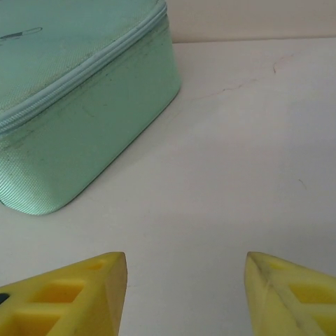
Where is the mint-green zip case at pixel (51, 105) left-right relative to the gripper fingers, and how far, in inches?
3.5 inches left.
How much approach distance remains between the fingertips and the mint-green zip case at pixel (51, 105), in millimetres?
110 millimetres ahead.
